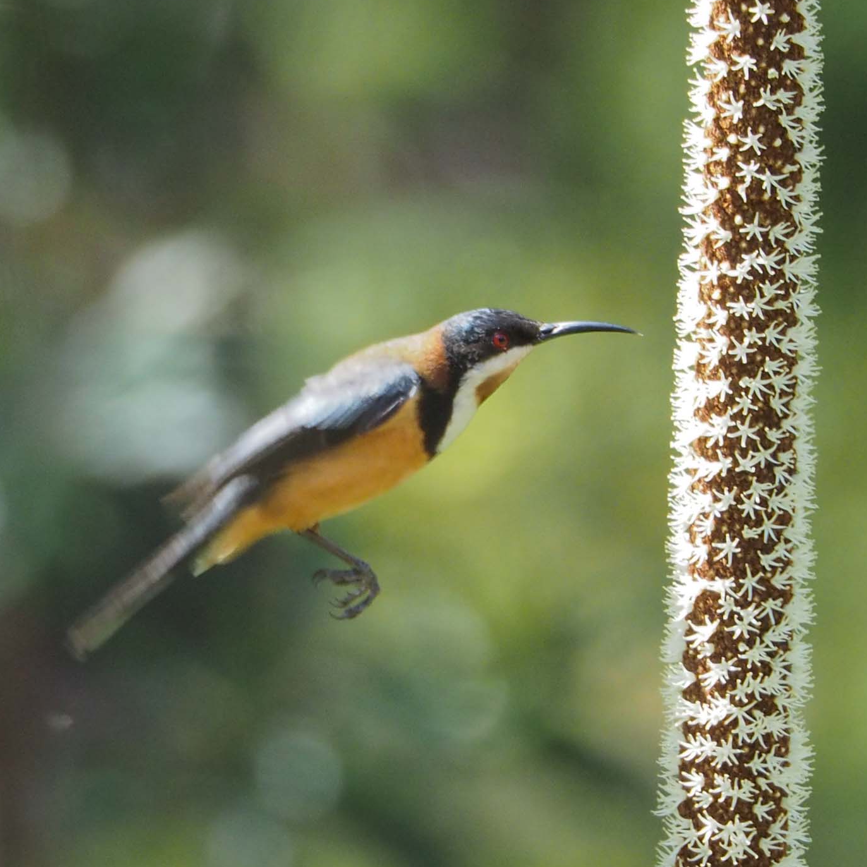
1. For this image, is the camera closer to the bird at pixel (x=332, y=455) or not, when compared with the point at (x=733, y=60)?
no
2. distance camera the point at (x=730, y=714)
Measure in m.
0.584 metres
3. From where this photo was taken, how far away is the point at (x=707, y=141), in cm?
55.8 centimetres
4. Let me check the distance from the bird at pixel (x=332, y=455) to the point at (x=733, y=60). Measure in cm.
19.3 centimetres
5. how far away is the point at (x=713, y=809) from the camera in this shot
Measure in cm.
58.7 centimetres
